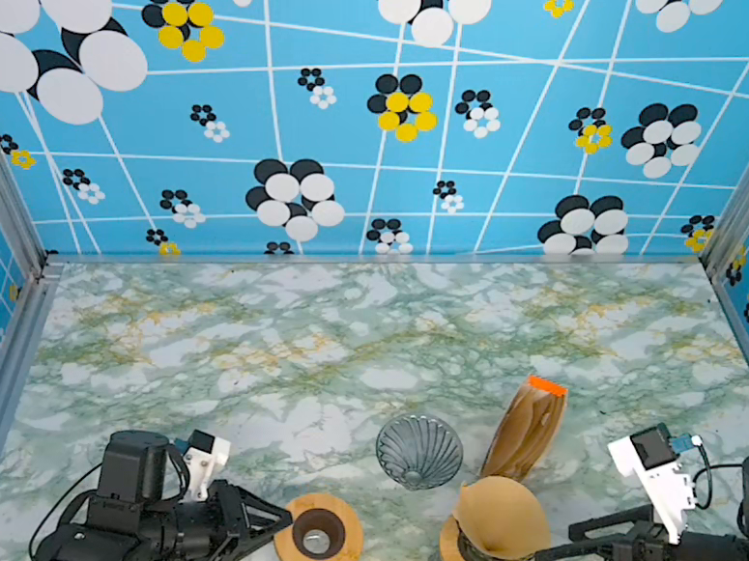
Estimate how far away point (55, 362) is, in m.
1.097
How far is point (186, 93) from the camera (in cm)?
102.7
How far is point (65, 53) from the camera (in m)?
0.979
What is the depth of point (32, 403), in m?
1.055
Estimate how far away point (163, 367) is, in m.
1.095
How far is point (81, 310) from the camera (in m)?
1.167
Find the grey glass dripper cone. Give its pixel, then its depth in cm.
(416, 451), 95.2 cm
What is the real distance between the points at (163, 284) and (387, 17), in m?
0.557
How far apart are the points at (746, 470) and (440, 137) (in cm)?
70.2
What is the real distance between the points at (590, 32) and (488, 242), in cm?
39.1
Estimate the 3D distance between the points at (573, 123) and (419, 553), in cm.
66.8
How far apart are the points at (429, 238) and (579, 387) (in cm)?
36.5
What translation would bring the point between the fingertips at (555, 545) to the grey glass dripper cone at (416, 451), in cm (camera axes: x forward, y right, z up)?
30.5, -9.0, 3.0
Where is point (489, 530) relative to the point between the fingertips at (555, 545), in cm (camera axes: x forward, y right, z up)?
14.1, -2.8, -2.8
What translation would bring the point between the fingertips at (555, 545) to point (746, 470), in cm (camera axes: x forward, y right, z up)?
-12.0, 10.4, 9.3
